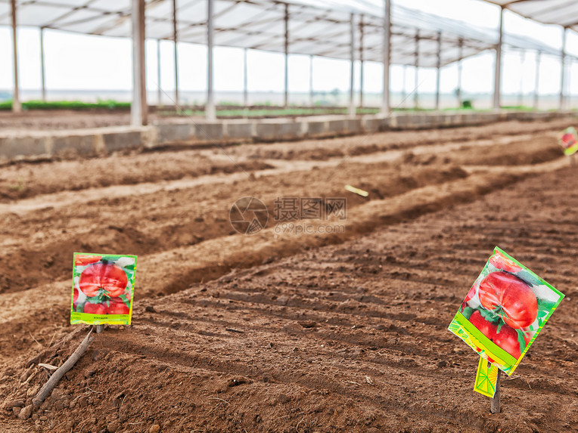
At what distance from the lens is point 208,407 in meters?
2.11

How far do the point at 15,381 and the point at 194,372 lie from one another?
89cm

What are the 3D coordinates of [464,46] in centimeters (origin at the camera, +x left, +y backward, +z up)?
(-825, -2526, 799)

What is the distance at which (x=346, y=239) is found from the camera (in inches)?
198

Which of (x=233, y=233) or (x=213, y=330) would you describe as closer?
(x=213, y=330)

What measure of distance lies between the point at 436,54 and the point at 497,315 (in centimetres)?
2839

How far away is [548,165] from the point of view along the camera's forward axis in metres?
10.0

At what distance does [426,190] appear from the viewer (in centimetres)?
722

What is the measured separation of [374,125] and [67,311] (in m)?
12.4

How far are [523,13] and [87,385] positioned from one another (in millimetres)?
23952

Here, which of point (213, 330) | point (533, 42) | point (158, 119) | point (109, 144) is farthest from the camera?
point (533, 42)

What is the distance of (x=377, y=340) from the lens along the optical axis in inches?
105

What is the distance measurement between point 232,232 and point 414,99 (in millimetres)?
24737

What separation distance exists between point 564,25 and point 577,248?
2477cm

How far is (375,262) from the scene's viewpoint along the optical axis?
13.2 ft

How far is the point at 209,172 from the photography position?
7.85 m

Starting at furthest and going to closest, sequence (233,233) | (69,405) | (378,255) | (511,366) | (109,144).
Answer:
(109,144)
(233,233)
(378,255)
(69,405)
(511,366)

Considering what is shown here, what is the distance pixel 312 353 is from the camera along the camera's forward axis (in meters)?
2.52

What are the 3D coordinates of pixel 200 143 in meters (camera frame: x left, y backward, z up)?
(1.67, -10.22, 1.38)

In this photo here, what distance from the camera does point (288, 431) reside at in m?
1.97

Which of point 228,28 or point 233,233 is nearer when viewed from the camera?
point 233,233

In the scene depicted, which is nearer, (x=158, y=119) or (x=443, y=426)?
(x=443, y=426)

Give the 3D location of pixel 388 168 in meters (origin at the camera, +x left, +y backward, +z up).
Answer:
(-1.56, -8.46, 0.76)
